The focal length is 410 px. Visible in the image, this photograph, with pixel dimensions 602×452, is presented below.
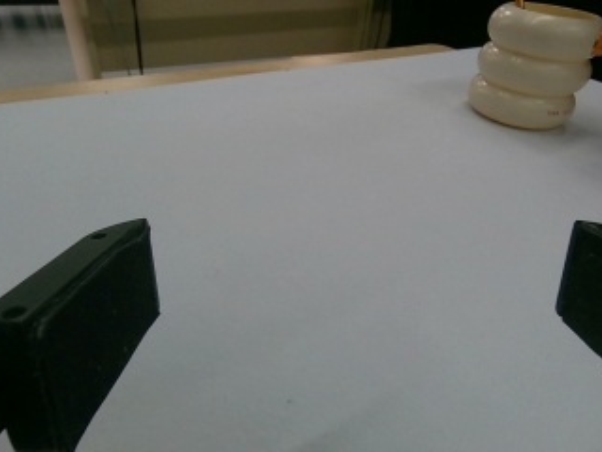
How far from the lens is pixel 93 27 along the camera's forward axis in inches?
52.94

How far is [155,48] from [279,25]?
20.40 inches

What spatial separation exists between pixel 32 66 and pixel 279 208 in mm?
2634

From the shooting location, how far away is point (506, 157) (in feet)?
1.119

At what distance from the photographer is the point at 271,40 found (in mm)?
1705

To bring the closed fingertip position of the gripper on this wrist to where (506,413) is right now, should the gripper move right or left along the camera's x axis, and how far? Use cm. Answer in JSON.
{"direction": "right", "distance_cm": 6.8}

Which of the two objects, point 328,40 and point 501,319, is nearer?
point 501,319

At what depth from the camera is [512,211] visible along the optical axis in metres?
0.275

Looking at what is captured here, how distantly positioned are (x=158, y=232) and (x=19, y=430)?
17.3cm

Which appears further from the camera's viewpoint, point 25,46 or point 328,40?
point 25,46

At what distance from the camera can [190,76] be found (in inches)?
19.46

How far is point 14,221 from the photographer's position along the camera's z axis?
8.91 inches

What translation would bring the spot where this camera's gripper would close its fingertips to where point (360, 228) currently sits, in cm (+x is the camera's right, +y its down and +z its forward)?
(2.2, 0.0, 13.5)

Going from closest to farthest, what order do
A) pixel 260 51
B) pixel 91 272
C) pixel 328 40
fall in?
pixel 91 272 → pixel 260 51 → pixel 328 40

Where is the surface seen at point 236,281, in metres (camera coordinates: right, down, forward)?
(-0.032, 0.027, 0.203)

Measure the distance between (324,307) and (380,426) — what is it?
6.0cm

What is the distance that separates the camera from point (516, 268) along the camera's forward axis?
8.95 inches

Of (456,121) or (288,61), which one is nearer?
(456,121)

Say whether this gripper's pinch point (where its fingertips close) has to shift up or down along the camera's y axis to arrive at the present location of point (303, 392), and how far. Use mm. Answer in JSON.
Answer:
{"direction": "down", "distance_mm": 63}

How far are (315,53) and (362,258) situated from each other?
182.3 centimetres

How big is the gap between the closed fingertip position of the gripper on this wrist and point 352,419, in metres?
0.081

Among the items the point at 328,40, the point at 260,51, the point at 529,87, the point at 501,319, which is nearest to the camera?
the point at 501,319

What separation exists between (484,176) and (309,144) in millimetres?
140

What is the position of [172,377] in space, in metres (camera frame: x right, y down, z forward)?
(-0.050, 0.059, 0.159)

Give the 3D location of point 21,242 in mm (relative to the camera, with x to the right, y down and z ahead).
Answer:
(-143, 8, 213)

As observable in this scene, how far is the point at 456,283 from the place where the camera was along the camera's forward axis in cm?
21.4

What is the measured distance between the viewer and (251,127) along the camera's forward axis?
349 mm
